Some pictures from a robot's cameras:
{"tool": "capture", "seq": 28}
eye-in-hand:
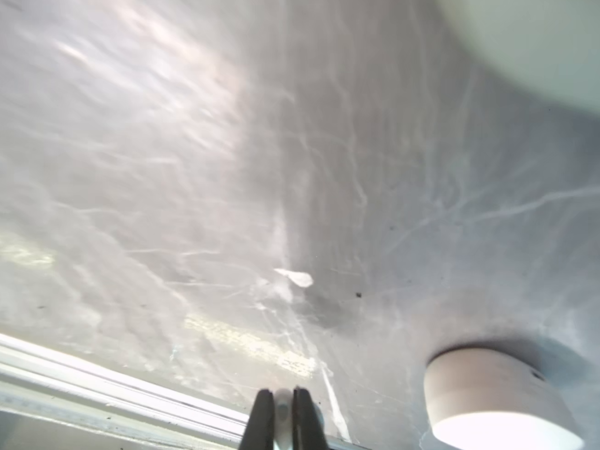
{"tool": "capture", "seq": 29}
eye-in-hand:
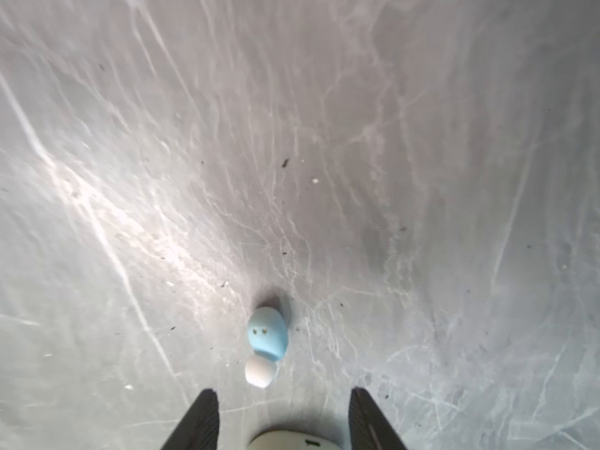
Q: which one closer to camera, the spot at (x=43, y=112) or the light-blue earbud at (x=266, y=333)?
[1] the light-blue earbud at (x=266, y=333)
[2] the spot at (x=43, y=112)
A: 2
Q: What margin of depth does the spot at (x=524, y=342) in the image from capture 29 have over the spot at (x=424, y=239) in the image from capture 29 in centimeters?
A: 2.7 cm
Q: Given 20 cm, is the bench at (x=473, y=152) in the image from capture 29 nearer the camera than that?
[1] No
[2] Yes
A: 2
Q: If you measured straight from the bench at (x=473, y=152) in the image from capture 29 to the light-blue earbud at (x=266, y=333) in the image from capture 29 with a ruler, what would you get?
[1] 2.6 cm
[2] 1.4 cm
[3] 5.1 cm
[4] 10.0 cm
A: 4
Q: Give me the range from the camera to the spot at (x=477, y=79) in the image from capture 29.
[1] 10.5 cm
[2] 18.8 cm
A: 1
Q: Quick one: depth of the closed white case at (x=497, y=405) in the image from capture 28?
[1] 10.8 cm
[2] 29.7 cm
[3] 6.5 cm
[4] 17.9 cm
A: 1
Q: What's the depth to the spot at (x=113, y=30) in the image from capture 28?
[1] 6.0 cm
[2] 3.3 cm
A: 1
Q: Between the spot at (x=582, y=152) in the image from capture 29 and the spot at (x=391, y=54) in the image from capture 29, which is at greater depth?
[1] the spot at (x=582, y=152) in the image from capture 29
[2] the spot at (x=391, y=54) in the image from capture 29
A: 1
